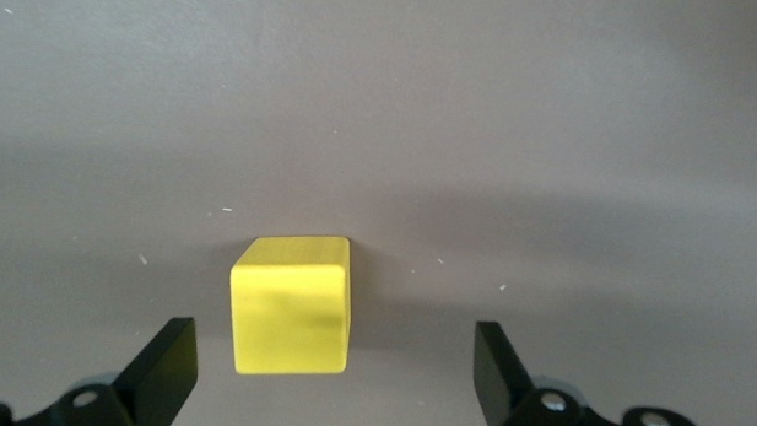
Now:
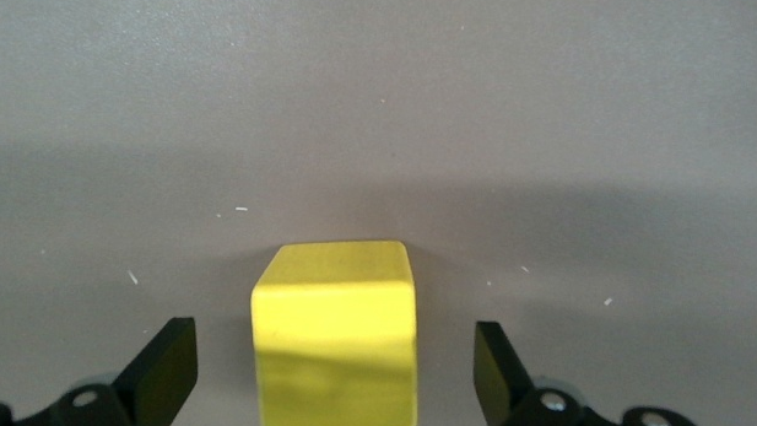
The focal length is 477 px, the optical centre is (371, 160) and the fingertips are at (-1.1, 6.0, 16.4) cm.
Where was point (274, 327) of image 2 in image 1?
[245, 295]
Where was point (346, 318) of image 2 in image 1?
[297, 290]
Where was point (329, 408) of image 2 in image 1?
[284, 353]
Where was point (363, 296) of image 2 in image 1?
[309, 275]
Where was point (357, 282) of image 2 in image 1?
[307, 265]
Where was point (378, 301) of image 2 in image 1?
[321, 279]
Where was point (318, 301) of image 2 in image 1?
[277, 277]
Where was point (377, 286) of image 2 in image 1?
[319, 268]
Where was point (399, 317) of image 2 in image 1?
[334, 290]
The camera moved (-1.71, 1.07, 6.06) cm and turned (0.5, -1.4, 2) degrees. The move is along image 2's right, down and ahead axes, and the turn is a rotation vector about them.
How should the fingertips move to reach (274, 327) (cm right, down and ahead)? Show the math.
In image 1: (245, 295)
Lens distortion: small
With the camera's turn undone = (245, 295) rotated by (-0.5, 1.4, -2) degrees = (262, 303)
Shift in y = 303 - 327 = -24 px
Pixels from centre = 303 - 160 = 143 px
Depth = (focal length * move down - pixels from centre * move ahead) / shift = (477 * 1.07 - 143 * 6.06) / (-24) = (510.39 - 866.58) / (-24) = -356.19 / (-24) = 14.8 cm
Right of the camera = (x - centre x) * depth / focal length = (274 - 371) * 14.8 / 477 = -3.0 cm
Down from the camera = (y - centre y) * depth / focal length = (327 - 160) * 14.8 / 477 = 5.2 cm
Offset = (right, down, depth) - fingertips = (-3.0, 5.2, 14.8) - (-1.1, 6.0, 16.4) = (-1.9, -0.8, -1.6) cm
Would closing now pinch that exact spot? yes
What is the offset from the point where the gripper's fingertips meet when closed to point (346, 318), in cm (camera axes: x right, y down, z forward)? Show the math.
In image 1: (297, 290)
Lens distortion: small
With the camera's turn undone = (297, 290) rotated by (-0.5, 1.4, -2) degrees = (313, 296)
Shift in x = 313 - 346 = -33 px
Pixels from centre = 313 - 371 = -58 px
Depth = (focal length * move right - pixels from centre * move ahead) / shift = (477 * (-1.71) - (-58) * 6.06) / (-33) = (-815.67 - (-351.48)) / (-33) = -464.19 / (-33) = 14.1 cm
Right of the camera = (x - centre x) * depth / focal length = (346 - 371) * 14.1 / 477 = -0.7 cm
Down from the camera = (y - centre y) * depth / focal length = (318 - 160) * 14.1 / 477 = 4.7 cm
Offset = (right, down, depth) - fingertips = (-0.7, 4.7, 14.1) - (-1.1, 6.0, 16.4) = (0.4, -1.3, -2.3) cm
Would closing now pinch that exact spot? maybe
